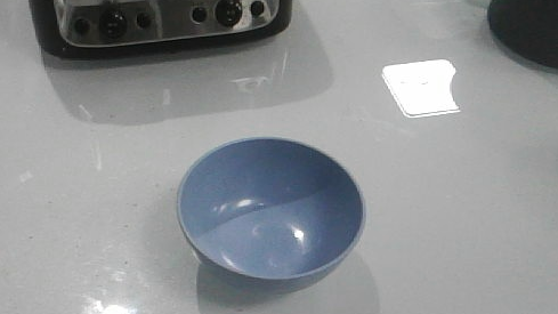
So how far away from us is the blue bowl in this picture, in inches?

18 inches

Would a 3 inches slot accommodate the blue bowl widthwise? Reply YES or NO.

NO

